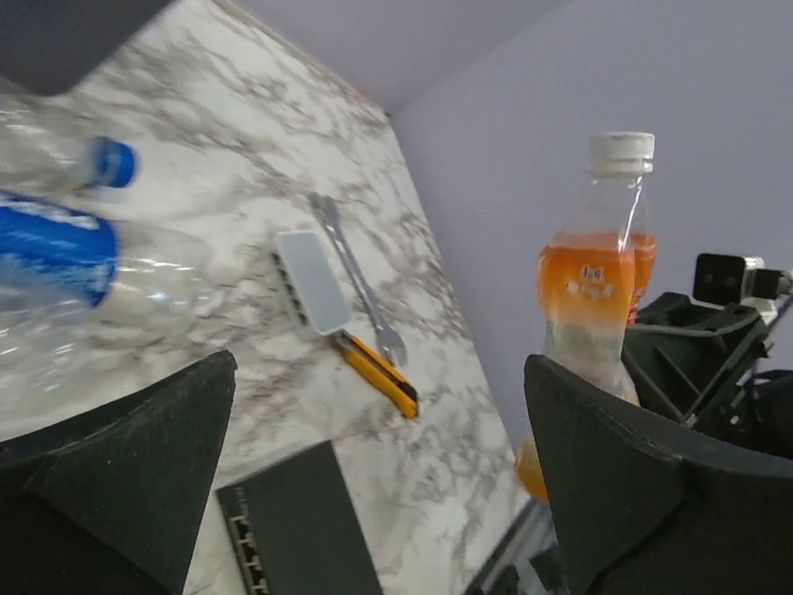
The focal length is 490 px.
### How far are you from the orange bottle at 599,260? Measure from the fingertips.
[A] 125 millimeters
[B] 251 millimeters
A

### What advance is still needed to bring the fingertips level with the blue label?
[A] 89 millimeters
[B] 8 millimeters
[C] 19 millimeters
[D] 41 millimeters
A

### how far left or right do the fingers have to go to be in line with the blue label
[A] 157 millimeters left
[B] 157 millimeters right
A

